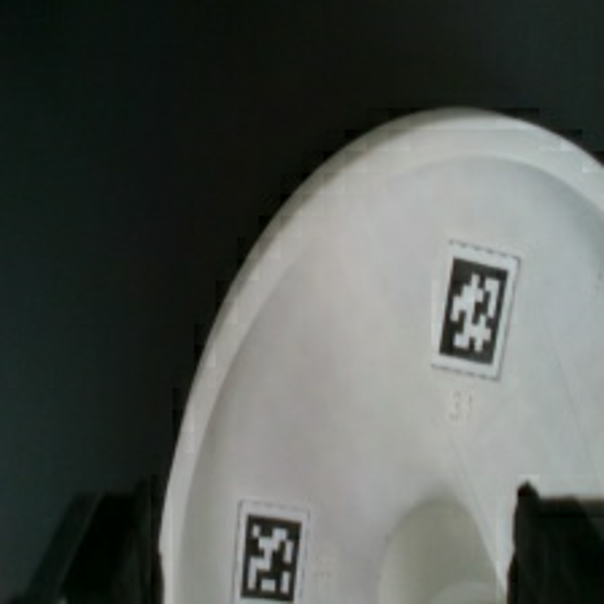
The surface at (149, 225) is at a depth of 13.8 cm.
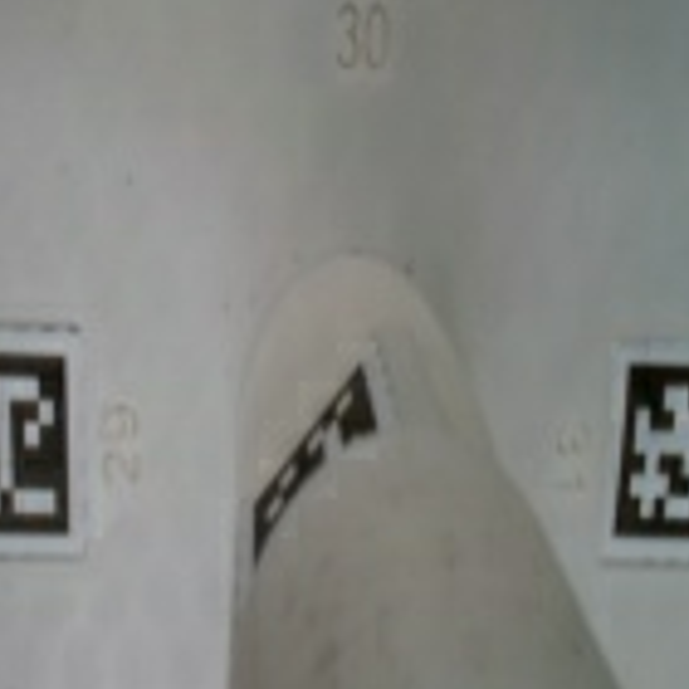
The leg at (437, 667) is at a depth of 6.1 cm.
